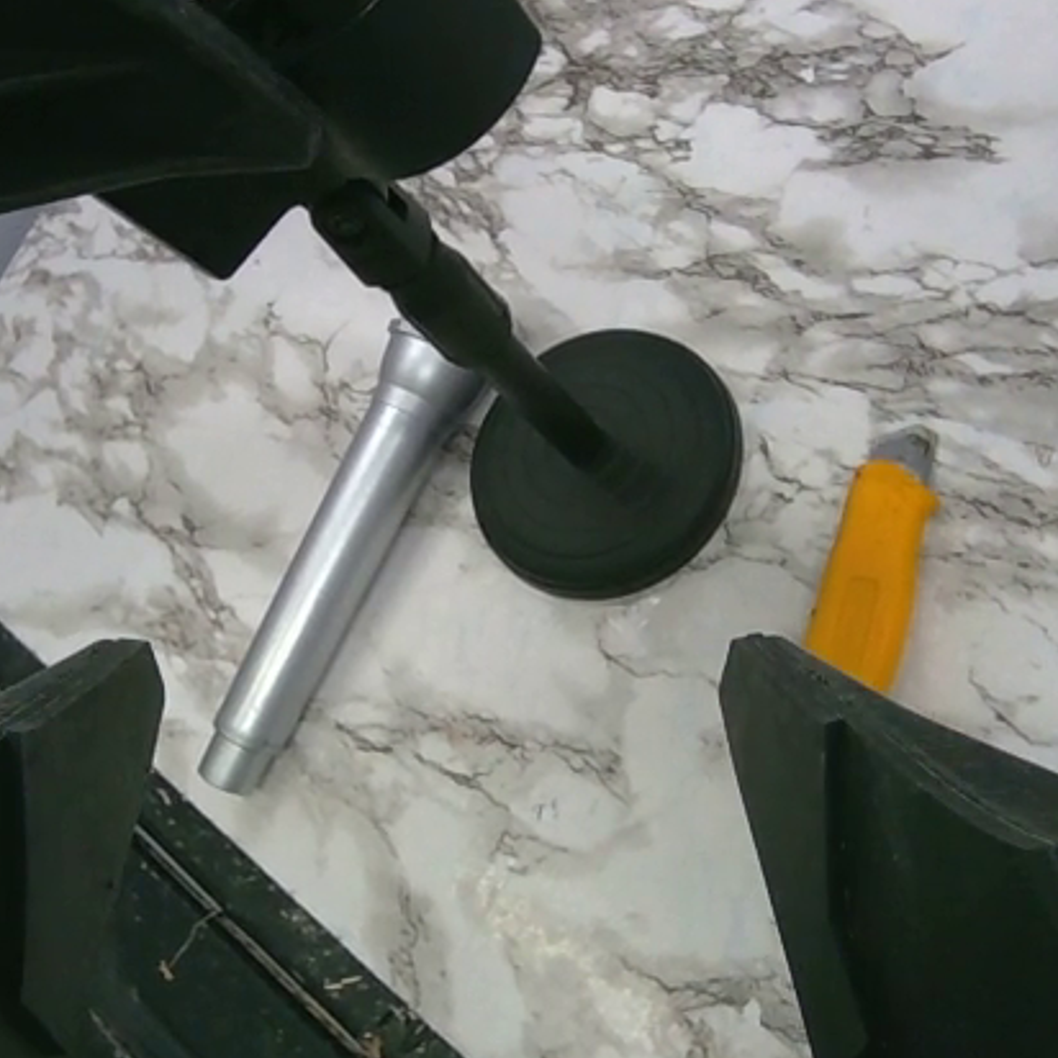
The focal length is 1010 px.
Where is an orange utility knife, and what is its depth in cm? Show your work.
Location: (864, 604)
Edge pixels: (836, 540), (918, 564)
Apparent size = √((918 - 836)² + (564 - 540)²) = 85 px
Real size ≈ 2.6 cm
Depth = focal length · real size / apparent size = 1010 · 2.6 / 85 = 30.9 cm
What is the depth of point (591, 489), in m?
0.38
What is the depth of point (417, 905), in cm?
37.8
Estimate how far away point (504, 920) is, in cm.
36.0
